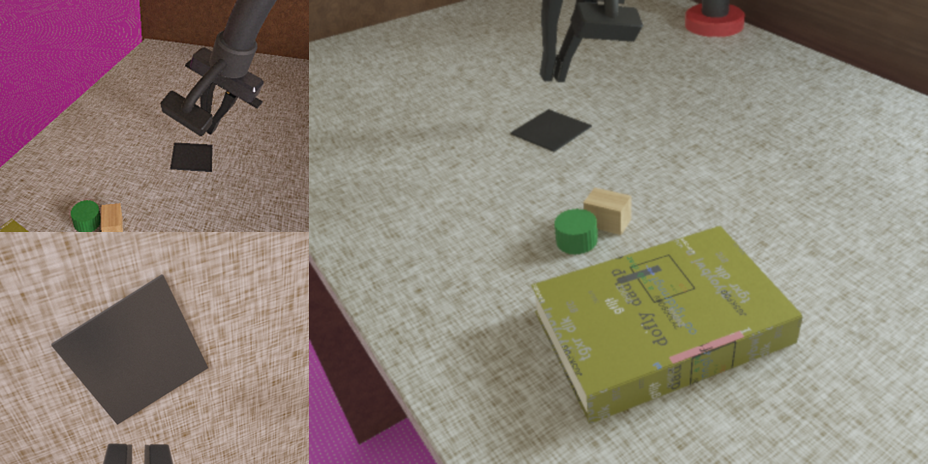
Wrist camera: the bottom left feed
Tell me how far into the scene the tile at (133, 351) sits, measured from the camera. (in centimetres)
Roughly 15.9 centimetres from the viewpoint.
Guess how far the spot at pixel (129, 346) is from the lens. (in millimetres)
Approximately 157 millimetres.
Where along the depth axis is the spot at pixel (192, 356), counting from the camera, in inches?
It's about 6.8 inches away.
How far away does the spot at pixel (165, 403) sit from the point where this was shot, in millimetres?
It's about 187 millimetres away.
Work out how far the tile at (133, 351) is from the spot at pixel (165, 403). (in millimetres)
Best guess: 49 millimetres.
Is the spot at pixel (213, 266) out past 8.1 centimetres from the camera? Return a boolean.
True
